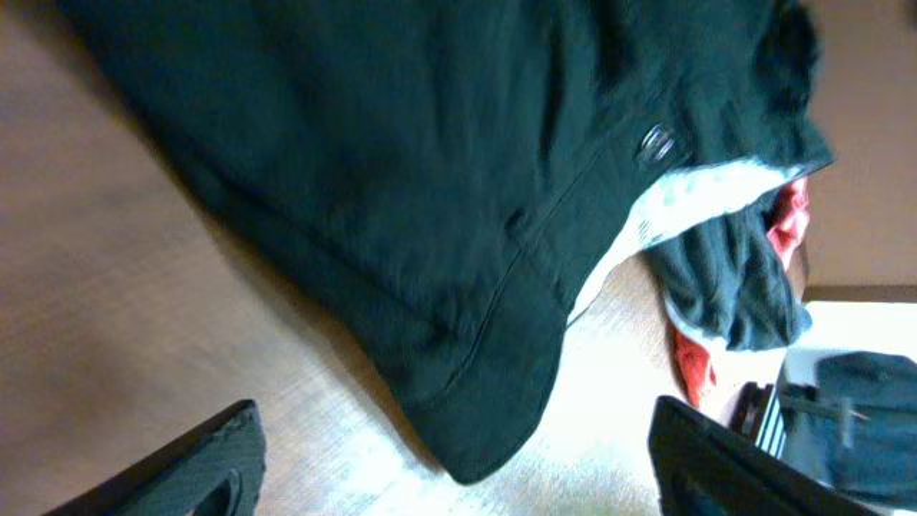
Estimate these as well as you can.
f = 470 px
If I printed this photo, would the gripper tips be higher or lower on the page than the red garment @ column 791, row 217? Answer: Lower
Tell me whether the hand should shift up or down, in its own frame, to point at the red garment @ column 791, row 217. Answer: Down
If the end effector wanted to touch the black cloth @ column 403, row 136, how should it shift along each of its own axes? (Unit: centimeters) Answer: Left by 1.7 cm, then up by 4.2 cm, then forward by 7.8 cm
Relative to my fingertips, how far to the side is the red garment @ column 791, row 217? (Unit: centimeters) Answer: Right by 29.3 cm
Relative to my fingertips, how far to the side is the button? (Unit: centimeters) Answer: Right by 10.4 cm
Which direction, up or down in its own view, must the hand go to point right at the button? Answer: Up
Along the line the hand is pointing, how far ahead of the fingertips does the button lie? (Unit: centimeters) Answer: 17.7 cm
